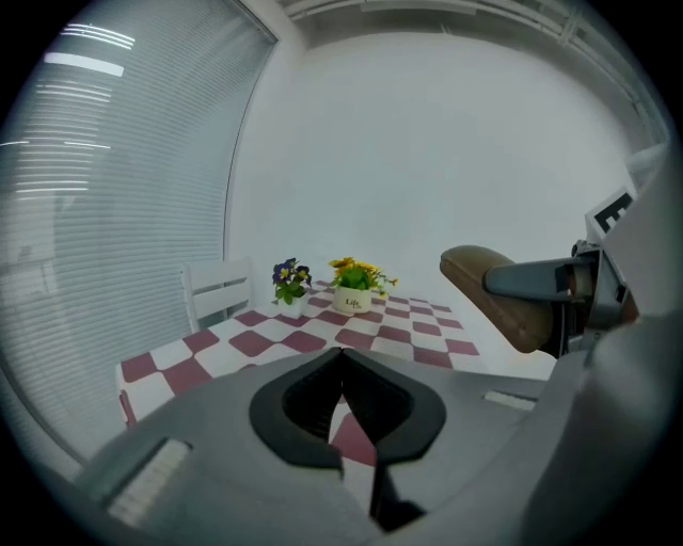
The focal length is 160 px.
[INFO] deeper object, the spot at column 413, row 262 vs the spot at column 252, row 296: spot at column 252, row 296
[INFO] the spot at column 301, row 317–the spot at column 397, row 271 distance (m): 0.459
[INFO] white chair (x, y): column 219, row 290
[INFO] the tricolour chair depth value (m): tricolour chair not found
